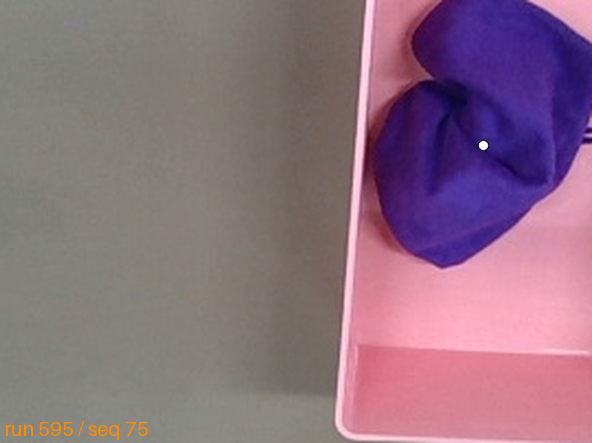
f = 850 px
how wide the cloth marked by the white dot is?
6.4 inches.
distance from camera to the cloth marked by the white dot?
21.1 inches.
